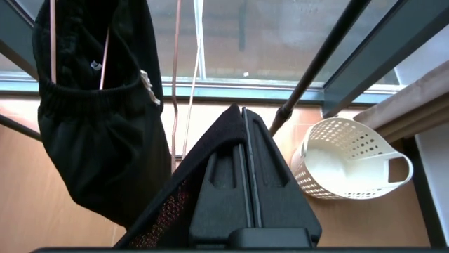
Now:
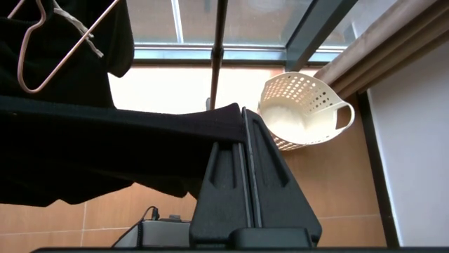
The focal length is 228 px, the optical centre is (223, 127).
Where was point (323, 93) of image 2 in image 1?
[371, 140]
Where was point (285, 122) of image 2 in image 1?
[323, 167]
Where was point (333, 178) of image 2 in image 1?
[380, 234]
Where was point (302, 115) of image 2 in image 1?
[342, 160]
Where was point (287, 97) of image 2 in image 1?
[327, 140]
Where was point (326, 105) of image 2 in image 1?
[374, 153]
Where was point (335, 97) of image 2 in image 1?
[386, 146]
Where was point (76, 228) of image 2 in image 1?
out of view
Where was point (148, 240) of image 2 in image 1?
out of view
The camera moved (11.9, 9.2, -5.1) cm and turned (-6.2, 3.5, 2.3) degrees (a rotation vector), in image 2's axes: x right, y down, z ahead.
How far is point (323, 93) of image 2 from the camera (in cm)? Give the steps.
In image 1: (371, 140)
Lens distortion: small
With the camera's turn undone = (371, 140) rotated by (6.2, -3.5, -2.3) degrees = (352, 110)
Disparity in x = 352 - 323 = 29 px
Pixels from centre = 352 - 223 = 129 px
Depth = (focal length × move right - pixels from centre × move ahead) / disparity = (228 × 11.9 - 129 × (-5.1)) / 29 = (2713.2 - (-657.9)) / 29 = 3371.1 / 29 = 116.2 cm
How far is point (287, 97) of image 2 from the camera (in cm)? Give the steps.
In image 1: (327, 140)
Lens distortion: small
With the camera's turn undone = (327, 140) rotated by (6.2, -3.5, -2.3) degrees = (311, 111)
Disparity in x = 311 - 287 = 24 px
Pixels from centre = 311 - 223 = 88 px
Depth = (focal length × move right - pixels from centre × move ahead) / disparity = (228 × 11.9 - 88 × (-5.1)) / 24 = (2713.2 - (-448.8)) / 24 = 3162 / 24 = 131.8 cm
